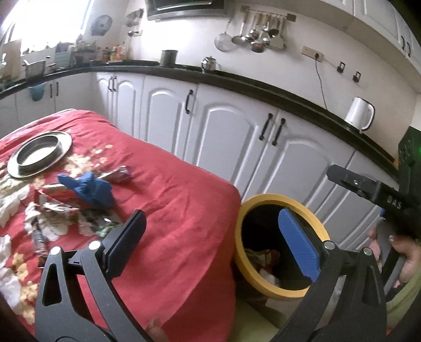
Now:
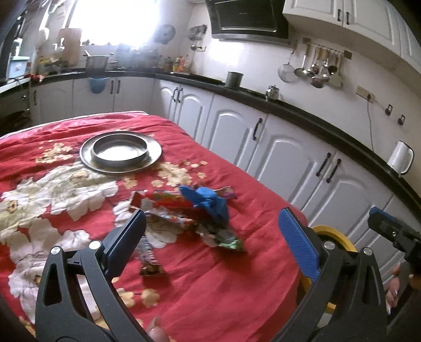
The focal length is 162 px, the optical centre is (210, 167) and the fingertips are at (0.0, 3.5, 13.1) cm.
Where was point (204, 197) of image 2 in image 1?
[80, 182]
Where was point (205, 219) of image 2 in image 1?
[86, 206]
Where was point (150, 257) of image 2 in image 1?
[41, 249]
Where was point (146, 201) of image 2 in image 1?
[43, 197]
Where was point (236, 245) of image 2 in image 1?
[106, 232]
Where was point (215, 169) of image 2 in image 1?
[119, 150]
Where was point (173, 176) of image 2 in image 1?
[76, 167]
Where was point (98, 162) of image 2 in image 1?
[19, 169]
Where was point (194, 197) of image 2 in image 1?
[69, 184]
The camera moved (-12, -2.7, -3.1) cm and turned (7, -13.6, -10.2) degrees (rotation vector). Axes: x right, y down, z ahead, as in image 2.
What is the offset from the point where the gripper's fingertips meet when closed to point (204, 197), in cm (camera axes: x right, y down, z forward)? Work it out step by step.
Match in image 1: (80, 182)
Lens distortion: too large to triangulate
Estimated depth ≈ 22.2 cm
Right of the camera = (x - centre x) · depth / focal length = (204 - 210) · 22.2 / 162 = -0.8 cm
Down from the camera = (y - centre y) · depth / focal length = (197 - 167) · 22.2 / 162 = 4.1 cm
Offset = (right, down, depth) - fingertips = (-0.8, 4.1, 22.2) - (0.0, 3.5, 13.1) = (-0.8, 0.6, 9.1) cm
Between the fingers? no
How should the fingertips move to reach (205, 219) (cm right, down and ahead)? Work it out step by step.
Match in image 1: (86, 206)
Lens distortion: too large to triangulate
Estimated depth ≈ 22.0 cm
Right of the camera ≈ -0.6 cm
Down from the camera ≈ 7.4 cm
Offset = (right, down, depth) - fingertips = (-0.6, 7.4, 22.0) - (0.0, 3.5, 13.1) = (-0.6, 3.9, 8.9) cm
Between the fingers? no
